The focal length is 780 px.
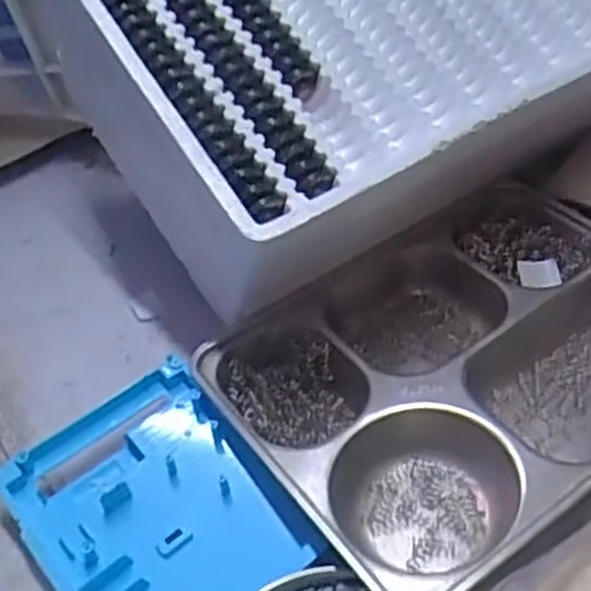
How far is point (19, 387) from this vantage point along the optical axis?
530 mm

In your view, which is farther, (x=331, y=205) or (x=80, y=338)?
(x=80, y=338)

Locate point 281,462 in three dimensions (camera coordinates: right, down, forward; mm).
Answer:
(-7, 91, 420)

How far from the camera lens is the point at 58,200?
2.243 ft

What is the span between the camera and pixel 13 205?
68.6 cm

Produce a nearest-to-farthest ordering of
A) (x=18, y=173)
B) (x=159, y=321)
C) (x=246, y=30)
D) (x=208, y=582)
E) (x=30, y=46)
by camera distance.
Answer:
(x=208, y=582)
(x=246, y=30)
(x=159, y=321)
(x=30, y=46)
(x=18, y=173)

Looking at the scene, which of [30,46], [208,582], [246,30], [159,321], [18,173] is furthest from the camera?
[18,173]

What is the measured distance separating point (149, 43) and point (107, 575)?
0.296m

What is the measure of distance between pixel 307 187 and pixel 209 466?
16.9 cm

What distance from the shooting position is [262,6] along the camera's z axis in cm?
48.4

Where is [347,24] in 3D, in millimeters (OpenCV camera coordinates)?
(33, -171, 491)

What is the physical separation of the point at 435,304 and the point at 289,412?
0.134 meters

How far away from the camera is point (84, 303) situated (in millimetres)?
581

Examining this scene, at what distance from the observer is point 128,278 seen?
0.594 meters

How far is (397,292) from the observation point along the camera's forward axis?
54.9 centimetres

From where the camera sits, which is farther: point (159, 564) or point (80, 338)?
point (80, 338)

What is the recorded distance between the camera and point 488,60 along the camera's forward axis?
0.493 meters

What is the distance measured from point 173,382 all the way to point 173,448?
47mm

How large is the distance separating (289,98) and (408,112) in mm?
75

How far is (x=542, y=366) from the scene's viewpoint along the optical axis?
47.8 centimetres

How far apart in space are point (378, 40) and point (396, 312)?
0.592 feet

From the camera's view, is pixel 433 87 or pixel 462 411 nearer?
pixel 462 411

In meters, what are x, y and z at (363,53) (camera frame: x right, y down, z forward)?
(0.043, -0.150, 0.480)
